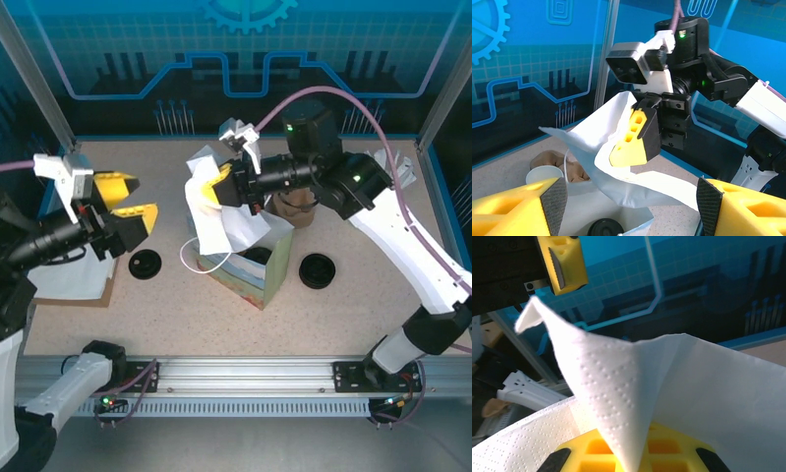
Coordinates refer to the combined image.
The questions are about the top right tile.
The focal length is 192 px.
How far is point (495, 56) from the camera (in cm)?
59.6
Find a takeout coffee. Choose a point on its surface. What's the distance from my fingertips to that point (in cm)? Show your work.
Where the fingertips would meet: pixel (631, 188), depth ≈ 9.3 cm
Takeout coffee: pixel (605, 229), depth ≈ 44.8 cm
Ahead = object depth − fingertip depth = 44.8 − 9.3 = 35.5 cm
Right of the fingertips ≈ -5.6 cm
Down from the fingertips ≈ 22.9 cm
Distance = √(ahead² + right² + down²) = √(35.5² + (-5.6)² + 22.9²) = 42.6 cm
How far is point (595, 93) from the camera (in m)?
1.091
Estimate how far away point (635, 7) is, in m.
0.846
